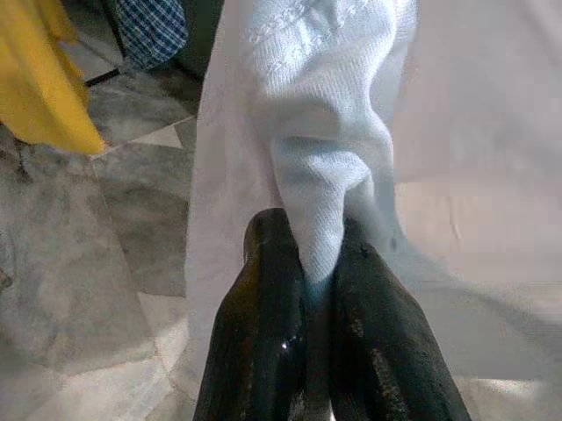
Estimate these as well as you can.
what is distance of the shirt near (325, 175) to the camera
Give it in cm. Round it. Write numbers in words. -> seven centimetres
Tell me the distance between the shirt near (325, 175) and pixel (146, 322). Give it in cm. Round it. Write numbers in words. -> seventy-one centimetres
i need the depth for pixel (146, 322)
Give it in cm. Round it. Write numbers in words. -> sixty-nine centimetres
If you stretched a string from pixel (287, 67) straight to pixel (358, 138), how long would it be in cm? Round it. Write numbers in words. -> two centimetres
